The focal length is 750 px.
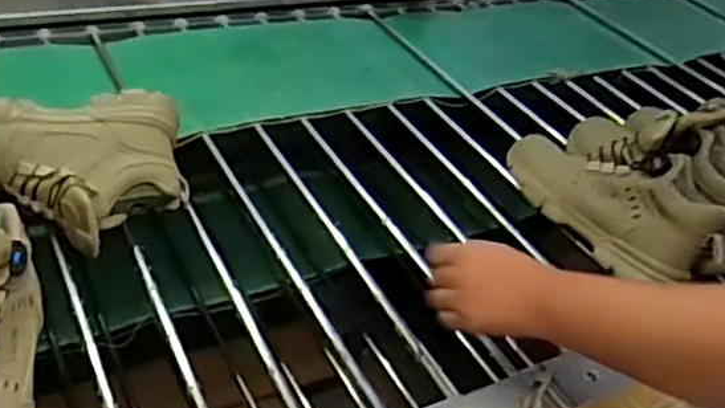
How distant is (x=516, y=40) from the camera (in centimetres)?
138.4

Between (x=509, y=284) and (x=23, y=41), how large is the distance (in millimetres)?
814

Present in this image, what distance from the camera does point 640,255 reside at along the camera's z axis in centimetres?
81.0

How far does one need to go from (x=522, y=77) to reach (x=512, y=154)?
0.323 meters

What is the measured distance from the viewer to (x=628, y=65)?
1341 millimetres

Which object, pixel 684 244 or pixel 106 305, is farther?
pixel 106 305

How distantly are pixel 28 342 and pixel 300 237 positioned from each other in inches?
30.29

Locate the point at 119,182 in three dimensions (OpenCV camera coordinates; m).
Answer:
(-0.250, -0.023, 0.767)

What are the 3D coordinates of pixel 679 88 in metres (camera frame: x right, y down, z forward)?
(0.536, -0.197, 1.278)

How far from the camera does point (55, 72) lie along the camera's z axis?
1.040 metres

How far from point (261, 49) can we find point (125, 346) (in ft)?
1.584

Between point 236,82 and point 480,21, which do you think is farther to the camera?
point 480,21

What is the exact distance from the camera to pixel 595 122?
1026 millimetres

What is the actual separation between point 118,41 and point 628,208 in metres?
0.763

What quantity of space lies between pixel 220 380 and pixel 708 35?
1.149 metres

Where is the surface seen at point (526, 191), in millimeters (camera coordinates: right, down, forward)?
(196, -15, 901)

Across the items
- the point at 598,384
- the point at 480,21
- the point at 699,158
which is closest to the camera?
the point at 598,384

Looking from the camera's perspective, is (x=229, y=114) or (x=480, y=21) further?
(x=480, y=21)

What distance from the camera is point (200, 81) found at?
3.529ft

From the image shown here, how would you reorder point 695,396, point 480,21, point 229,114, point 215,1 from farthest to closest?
1. point 480,21
2. point 215,1
3. point 229,114
4. point 695,396

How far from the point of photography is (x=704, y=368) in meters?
0.550

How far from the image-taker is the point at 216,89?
3.495ft

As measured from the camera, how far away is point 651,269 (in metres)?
0.802
